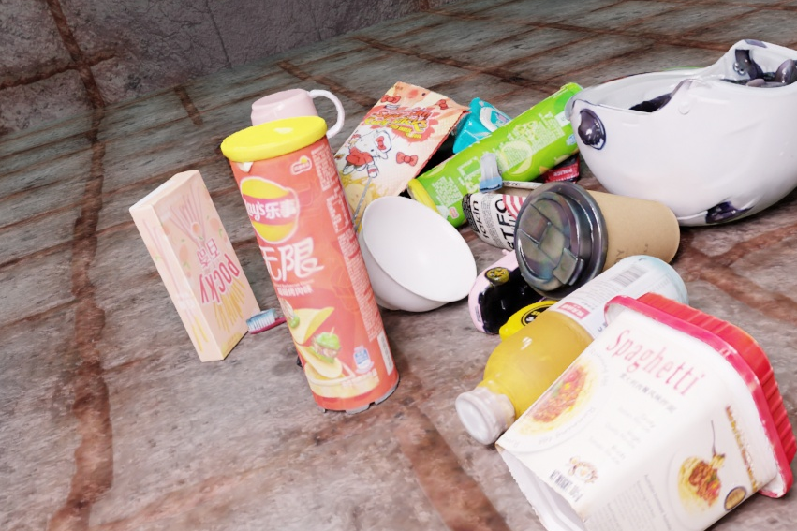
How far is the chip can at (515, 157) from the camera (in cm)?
92.9
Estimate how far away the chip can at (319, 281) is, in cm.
63.1
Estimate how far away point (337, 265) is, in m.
0.743
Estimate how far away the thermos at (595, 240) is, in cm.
69.7
